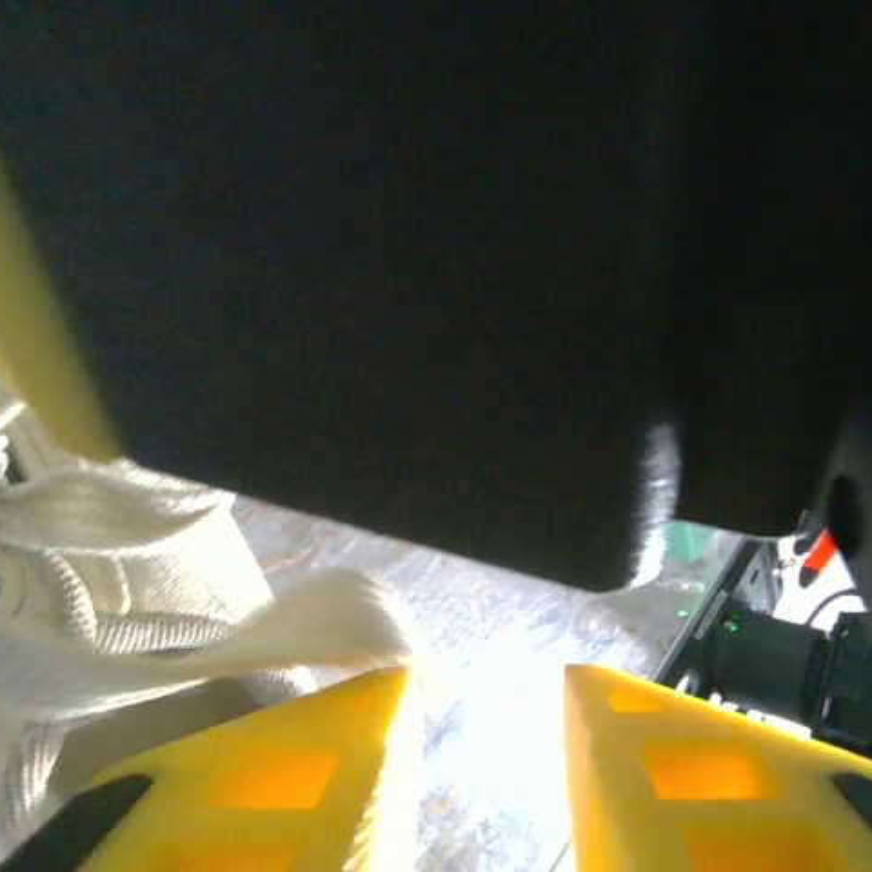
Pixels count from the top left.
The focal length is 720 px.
Query: Compute the x-y correction (end-effector frame, no approach) needed to point the gripper at the shoe at [84, 609]. I need it in centimeters.
Result: 5.8 centimetres left; 0.6 centimetres up
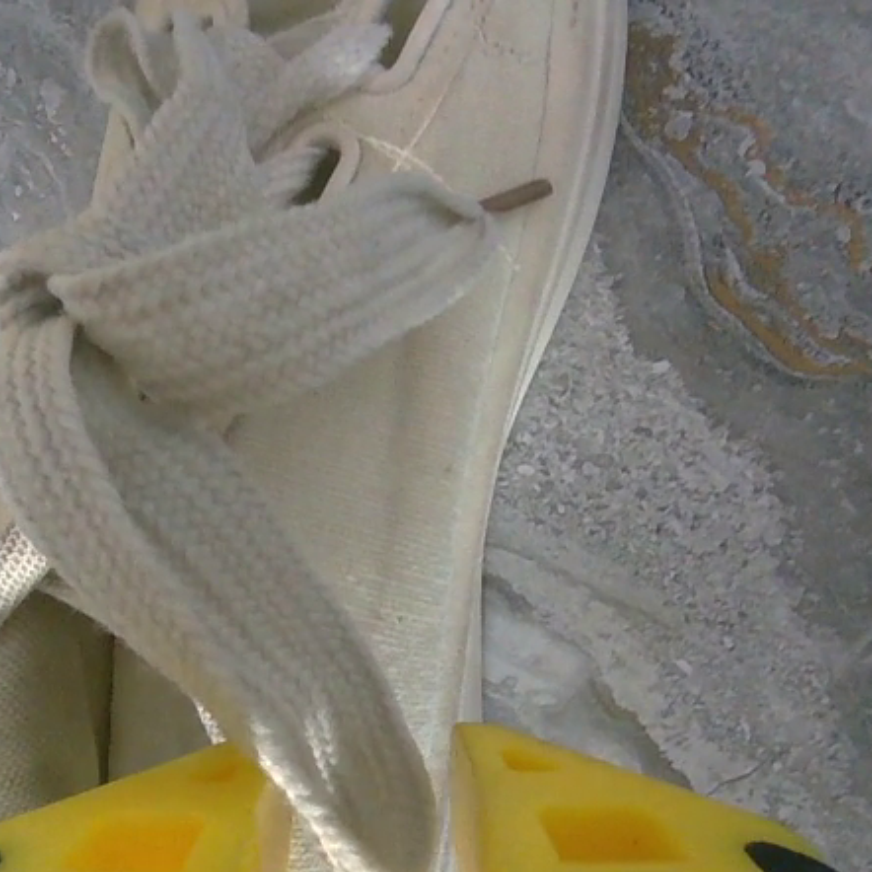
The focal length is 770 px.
Query: Compute the x-y correction (end-effector frame, no approach) needed to point the gripper at the cream canvas shoe at [253, 383]. I need it in centimeters.
Result: 1.3 centimetres left; 4.5 centimetres up
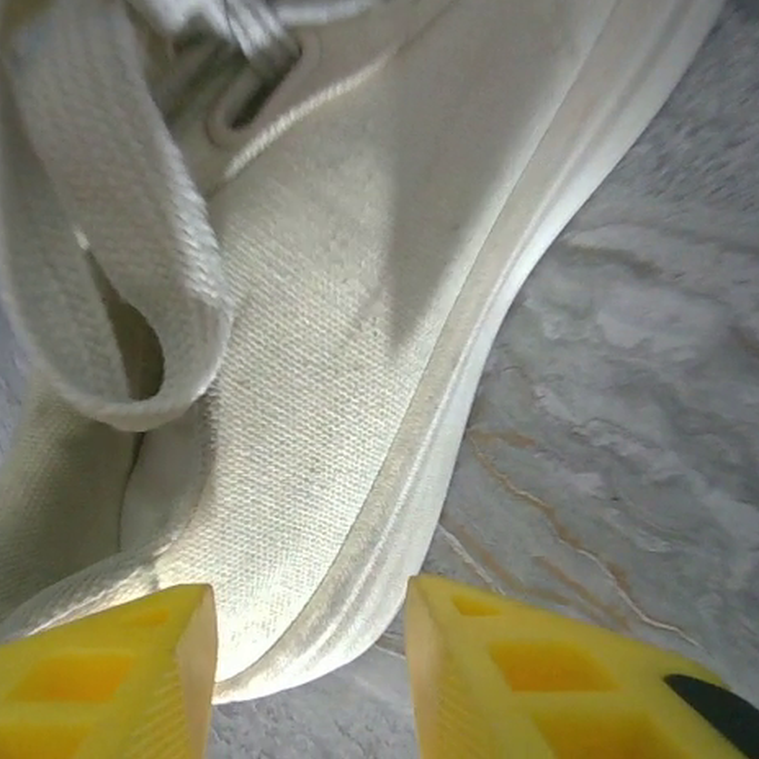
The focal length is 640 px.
Query: Compute the x-y correction (end-effector frame, no approach) needed to point the gripper at the shoe at [275, 213]. I need it in centimeters.
Result: 0.5 centimetres left; 5.2 centimetres up
